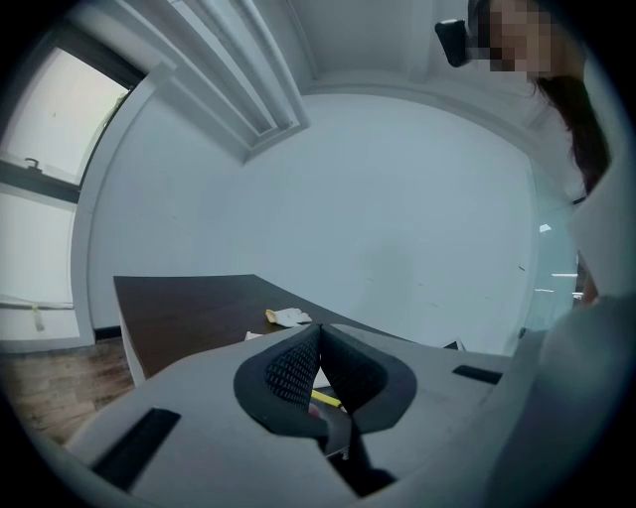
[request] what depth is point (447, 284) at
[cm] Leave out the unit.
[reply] 72.3
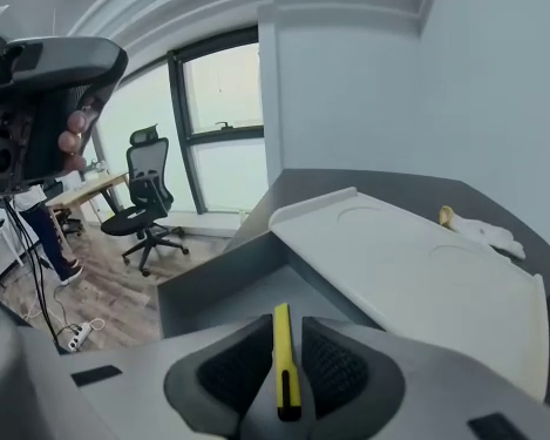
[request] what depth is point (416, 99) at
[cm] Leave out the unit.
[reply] 87.3
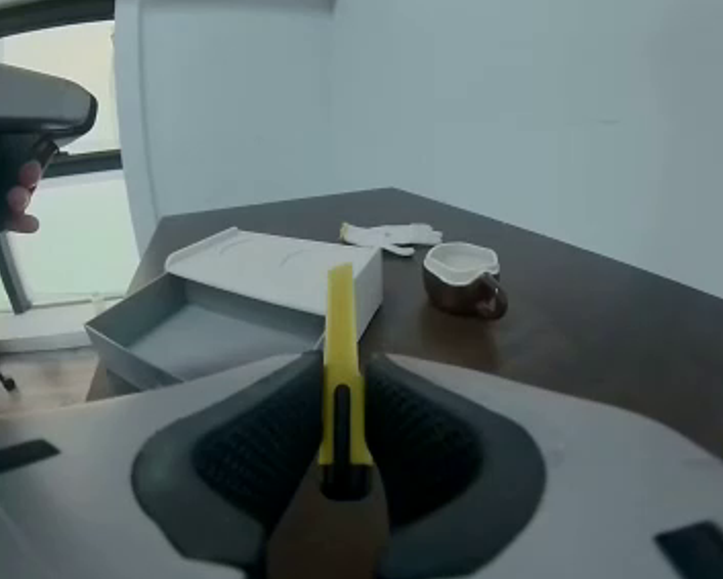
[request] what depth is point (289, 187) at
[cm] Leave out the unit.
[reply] 156.2
